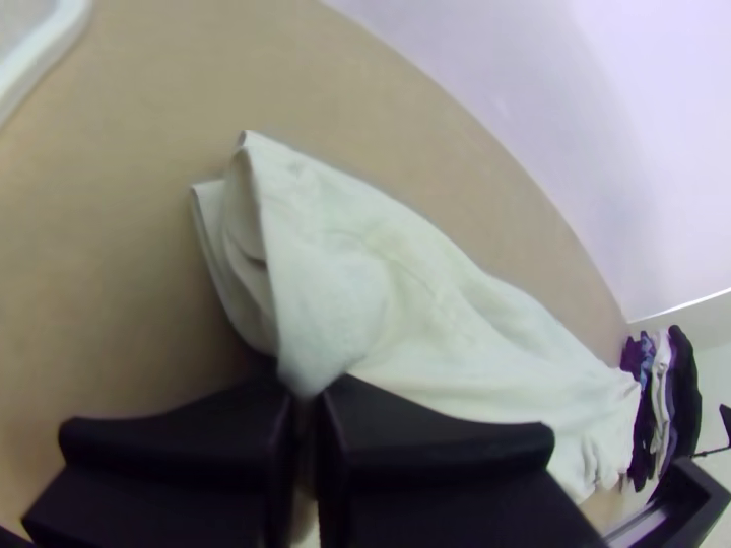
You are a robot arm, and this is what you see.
Along the camera's viewing axis, the point at column 45, row 358 is 7.2 centimetres out.
For the point at column 53, row 463 versus the point at column 428, row 489, the deeper object is the point at column 53, row 463.
The point at column 425, row 178 sits 22.5 centimetres from the camera.
Between the point at column 246, row 353 and the point at column 526, row 230, the one closer to the camera is the point at column 246, row 353.
distance from the point at column 428, row 489 to the point at column 53, row 463 is roughly 11.0 centimetres
The camera's distance to the point at column 77, row 277 comes out to 8.6 centimetres.
